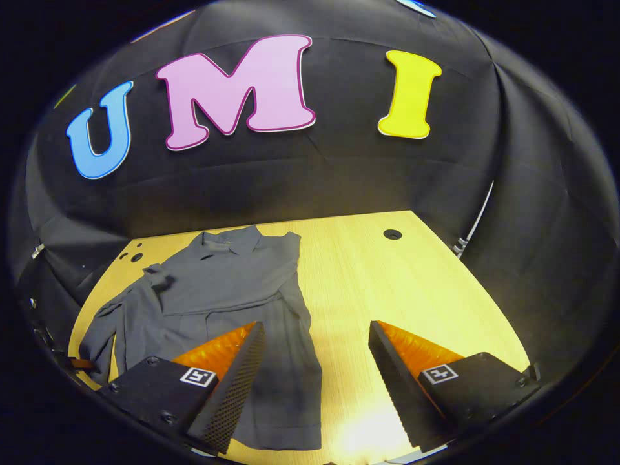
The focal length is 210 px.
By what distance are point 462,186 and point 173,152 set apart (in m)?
0.89

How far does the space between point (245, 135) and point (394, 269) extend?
482mm

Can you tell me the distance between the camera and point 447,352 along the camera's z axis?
3.03 inches

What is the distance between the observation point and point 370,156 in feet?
1.63

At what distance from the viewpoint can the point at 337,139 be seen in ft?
1.48

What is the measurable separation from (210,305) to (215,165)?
0.37 metres

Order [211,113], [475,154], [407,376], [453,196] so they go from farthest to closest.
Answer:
[453,196]
[475,154]
[211,113]
[407,376]

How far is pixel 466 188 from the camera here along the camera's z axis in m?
0.56

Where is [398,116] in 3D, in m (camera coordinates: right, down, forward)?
(0.221, -0.334, 0.409)

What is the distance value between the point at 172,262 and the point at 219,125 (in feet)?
1.37

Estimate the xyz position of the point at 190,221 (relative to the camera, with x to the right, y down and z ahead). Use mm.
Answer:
(-388, -41, 589)

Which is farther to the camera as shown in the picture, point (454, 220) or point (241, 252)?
point (454, 220)

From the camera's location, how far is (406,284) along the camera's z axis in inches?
15.01

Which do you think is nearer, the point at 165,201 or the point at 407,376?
the point at 407,376

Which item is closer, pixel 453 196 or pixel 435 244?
pixel 435 244

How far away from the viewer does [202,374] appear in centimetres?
6.1

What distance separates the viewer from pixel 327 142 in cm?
45.5

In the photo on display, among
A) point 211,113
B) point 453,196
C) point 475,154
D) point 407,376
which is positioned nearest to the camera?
point 407,376

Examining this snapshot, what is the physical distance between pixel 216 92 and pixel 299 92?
0.18 metres

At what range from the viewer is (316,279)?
0.42m

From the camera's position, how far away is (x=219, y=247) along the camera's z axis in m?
0.53

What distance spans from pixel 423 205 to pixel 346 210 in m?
0.28

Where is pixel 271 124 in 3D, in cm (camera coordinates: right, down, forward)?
(-8.7, -27.6, 40.1)
